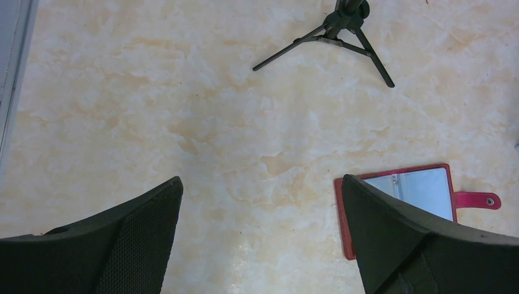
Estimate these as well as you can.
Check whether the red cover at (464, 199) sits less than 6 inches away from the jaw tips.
no

